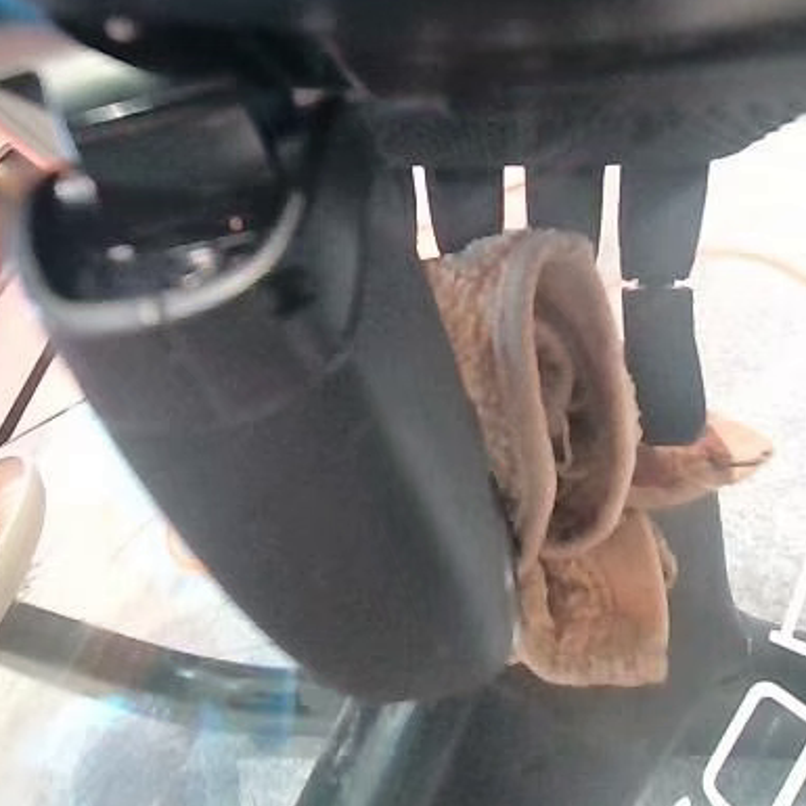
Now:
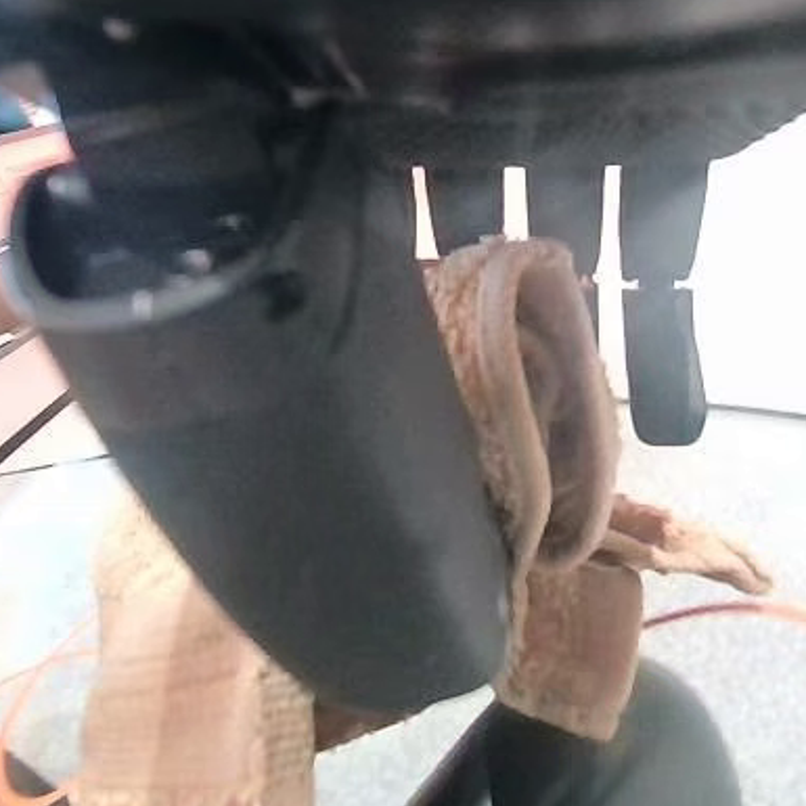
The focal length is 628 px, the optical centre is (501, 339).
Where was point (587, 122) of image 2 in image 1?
on the gripper
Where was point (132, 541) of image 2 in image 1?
hidden
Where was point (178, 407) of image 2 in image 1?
on the gripper
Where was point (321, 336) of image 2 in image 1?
on the gripper
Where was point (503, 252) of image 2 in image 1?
moved
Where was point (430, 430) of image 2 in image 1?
on the gripper
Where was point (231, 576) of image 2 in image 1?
on the gripper
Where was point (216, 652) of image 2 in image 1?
hidden
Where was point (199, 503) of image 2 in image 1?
on the gripper
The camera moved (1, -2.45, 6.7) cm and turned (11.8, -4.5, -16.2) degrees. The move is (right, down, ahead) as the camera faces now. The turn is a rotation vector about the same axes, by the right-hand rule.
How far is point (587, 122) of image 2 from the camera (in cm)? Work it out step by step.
Match in image 1: it moves with the camera, so can't triangulate
Estimated depth ≈ 6.1 cm
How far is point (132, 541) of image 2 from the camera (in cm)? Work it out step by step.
Match in image 1: hidden, so can't triangulate
Estimated depth ≈ 11.3 cm
